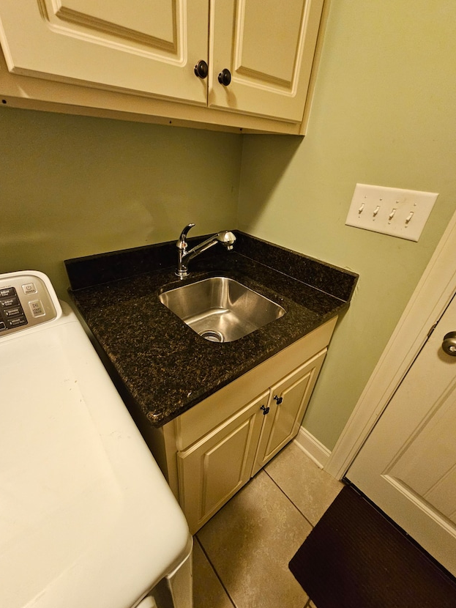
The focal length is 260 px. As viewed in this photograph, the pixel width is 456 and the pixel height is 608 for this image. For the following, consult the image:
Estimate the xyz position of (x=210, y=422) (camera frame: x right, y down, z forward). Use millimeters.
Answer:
(-50, 337, 740)

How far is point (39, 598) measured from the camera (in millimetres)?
305

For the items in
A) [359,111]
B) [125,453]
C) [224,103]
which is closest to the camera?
[125,453]

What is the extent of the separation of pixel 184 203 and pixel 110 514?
103 cm

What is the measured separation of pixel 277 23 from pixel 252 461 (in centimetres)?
148

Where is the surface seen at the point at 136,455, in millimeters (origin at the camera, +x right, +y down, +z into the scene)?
(-160, 263, 452)

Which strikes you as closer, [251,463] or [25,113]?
[25,113]

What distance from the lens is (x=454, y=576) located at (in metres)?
1.02

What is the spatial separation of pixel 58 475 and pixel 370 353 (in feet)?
3.30

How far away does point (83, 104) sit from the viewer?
53 centimetres

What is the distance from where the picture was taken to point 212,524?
44.7 inches

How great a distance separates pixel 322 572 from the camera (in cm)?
102

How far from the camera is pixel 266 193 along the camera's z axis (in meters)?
1.14

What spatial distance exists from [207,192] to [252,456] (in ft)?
3.80

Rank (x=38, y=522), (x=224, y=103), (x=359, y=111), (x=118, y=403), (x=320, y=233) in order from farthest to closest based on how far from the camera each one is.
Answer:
(x=320, y=233) > (x=359, y=111) > (x=224, y=103) > (x=118, y=403) > (x=38, y=522)

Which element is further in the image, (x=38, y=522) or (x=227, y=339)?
(x=227, y=339)

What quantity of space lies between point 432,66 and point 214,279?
93 cm

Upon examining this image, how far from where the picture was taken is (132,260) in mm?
1035

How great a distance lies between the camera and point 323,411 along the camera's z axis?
1254mm

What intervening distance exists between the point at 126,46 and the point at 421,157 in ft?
2.56

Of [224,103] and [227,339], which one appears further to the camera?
[227,339]

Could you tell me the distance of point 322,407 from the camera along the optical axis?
4.10ft

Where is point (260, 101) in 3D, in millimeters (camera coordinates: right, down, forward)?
(91, -574, 724)
